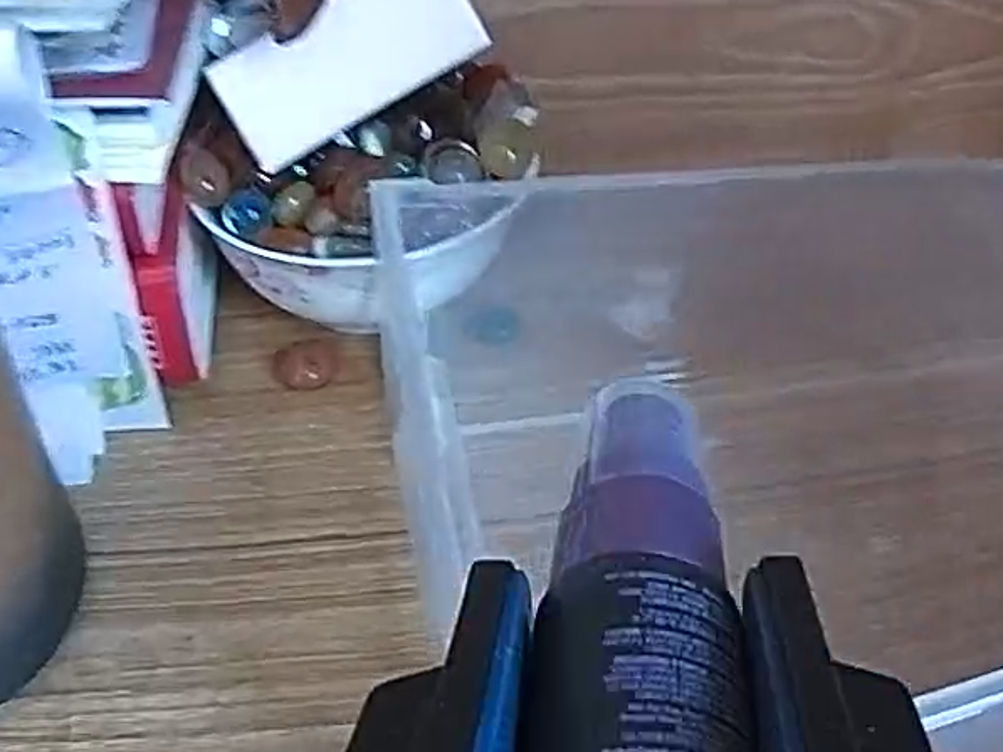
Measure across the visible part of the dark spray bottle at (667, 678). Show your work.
Physical size ≈ 2.1 cm
Edge pixels: (528, 678), (746, 678)
Apparent size = 746 - 528 = 218 px
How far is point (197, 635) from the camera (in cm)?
23.2
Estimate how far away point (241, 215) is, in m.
0.27
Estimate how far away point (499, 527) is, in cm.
26.6
